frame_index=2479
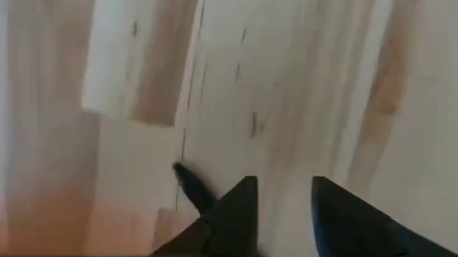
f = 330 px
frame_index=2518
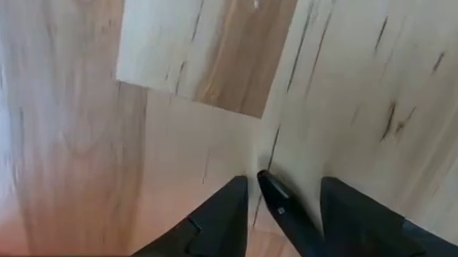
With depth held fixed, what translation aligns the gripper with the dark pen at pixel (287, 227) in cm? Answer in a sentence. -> Aiming the tool tip at the dark pen at pixel (287, 227) without moving forward requires 0.0 centimeters to the left and 1.3 centimeters down.
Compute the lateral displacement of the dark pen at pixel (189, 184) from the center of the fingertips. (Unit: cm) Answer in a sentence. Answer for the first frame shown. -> The arm's lateral step to align the jaws with the dark pen at pixel (189, 184) is 4.6 centimeters to the left.
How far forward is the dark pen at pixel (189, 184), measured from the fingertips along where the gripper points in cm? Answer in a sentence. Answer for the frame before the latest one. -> Depth-wise, along the approach, the dark pen at pixel (189, 184) lies in front of the fingers by 5.4 centimeters.
